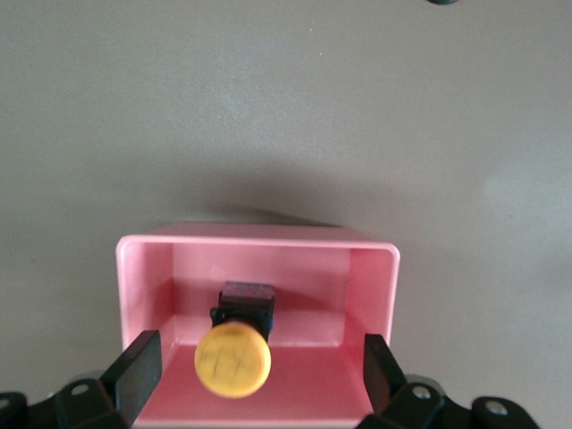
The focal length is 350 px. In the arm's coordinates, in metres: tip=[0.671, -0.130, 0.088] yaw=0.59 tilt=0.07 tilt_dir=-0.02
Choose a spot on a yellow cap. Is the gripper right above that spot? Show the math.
Yellow cap: at (233, 353)
Going straight down, the gripper lands at: (265, 281)
Offset right in the image ≈ -0.016 m
Offset up in the image ≈ -0.010 m
Image right, in the arm's axes = (cos(yaw), sin(yaw)) = (cos(0.59), sin(0.59)) = (0.831, 0.556)
Image up, in the arm's axes = (-sin(yaw), cos(yaw)) = (-0.556, 0.831)
Move = offset right * image right + offset up * image up = -0.016 * (0.831, 0.556) + (-0.010) * (-0.556, 0.831) = (-0.008, -0.017) m
Goal = tip + move = (0.671, -0.130) + (-0.008, -0.017) = (0.663, -0.147) m
Length of the move = sqrt((-0.008)^2 + (-0.017)^2) = 0.019 m
Lined up (within 0.02 m)? 0.019 < 0.02, so yes
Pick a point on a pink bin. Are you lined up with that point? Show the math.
Pink bin: at (332, 276)
Going straight down, the gripper lands at: (265, 281)
Offset right in the image ≈ 0.050 m
Offset up in the image ≈ 0.000 m
Image right, in the arm's axes = (cos(yaw), sin(yaw)) = (cos(0.59), sin(0.59)) = (0.831, 0.556)
Image up, in the arm's axes = (-sin(yaw), cos(yaw)) = (-0.556, 0.831)
Move = offset right * image right + offset up * image up = 0.050 * (0.831, 0.556) + 0.000 * (-0.556, 0.831) = (0.042, 0.028) m
Goal = tip + move = (0.671, -0.130) + (0.042, 0.028) = (0.713, -0.102) m
Length of the move = sqrt(0.042^2 + 0.028^2) = 0.050 m
Lined up (within 0.02 m)? 0.050 >= 0.02, so no
